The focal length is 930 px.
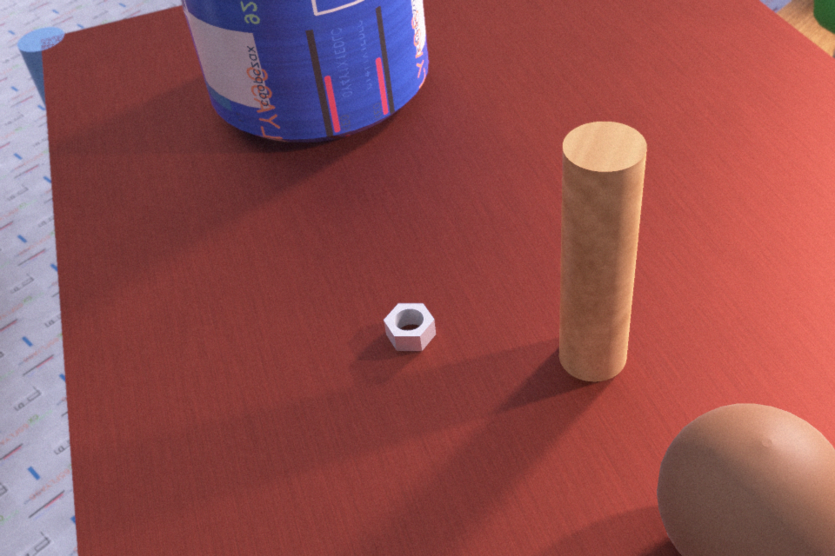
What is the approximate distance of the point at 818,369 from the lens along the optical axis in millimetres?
253

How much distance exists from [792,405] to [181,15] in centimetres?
31.7

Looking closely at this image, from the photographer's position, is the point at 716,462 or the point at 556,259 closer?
the point at 716,462

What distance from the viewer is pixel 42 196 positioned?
2703 millimetres

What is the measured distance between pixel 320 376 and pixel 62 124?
0.180 metres

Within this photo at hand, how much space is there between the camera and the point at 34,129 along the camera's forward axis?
2954 mm

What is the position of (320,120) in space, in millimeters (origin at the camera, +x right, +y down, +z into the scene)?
(-35, -57, 335)

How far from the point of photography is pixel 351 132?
0.345m

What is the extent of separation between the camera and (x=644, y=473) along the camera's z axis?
23.5 cm

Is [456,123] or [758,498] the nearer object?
[758,498]

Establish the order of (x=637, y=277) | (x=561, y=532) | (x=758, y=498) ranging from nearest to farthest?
1. (x=758, y=498)
2. (x=561, y=532)
3. (x=637, y=277)

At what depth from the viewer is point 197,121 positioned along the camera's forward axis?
0.366 meters

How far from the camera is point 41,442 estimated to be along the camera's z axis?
2066 millimetres

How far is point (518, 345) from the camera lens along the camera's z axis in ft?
0.883

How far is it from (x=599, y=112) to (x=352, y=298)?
0.124m

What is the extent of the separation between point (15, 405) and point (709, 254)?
7.032 ft

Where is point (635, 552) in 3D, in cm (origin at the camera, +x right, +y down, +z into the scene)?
(5.2, 6.5, 22.1)

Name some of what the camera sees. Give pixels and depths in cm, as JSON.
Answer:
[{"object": "cylinder", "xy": [598, 246], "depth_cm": 22.1}]
